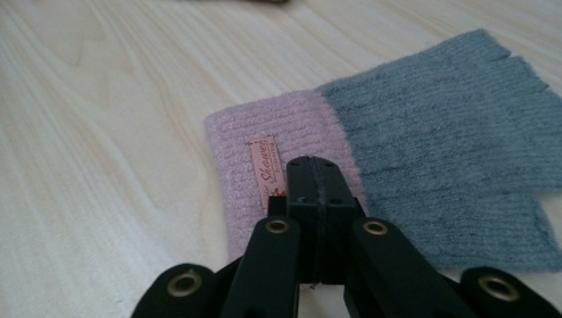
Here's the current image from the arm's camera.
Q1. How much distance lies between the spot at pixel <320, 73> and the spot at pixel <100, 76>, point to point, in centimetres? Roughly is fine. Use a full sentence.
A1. A string stretched from the spot at pixel <320, 73> to the spot at pixel <100, 76> would measure 13 centimeters.

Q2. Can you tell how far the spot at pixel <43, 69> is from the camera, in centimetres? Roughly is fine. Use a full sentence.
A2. The distance between the lens and the spot at pixel <43, 69> is 17 centimeters.

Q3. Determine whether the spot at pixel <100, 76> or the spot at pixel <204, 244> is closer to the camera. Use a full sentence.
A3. Of the two, the spot at pixel <100, 76> and the spot at pixel <204, 244>, the one nearest the camera is the spot at pixel <204, 244>.

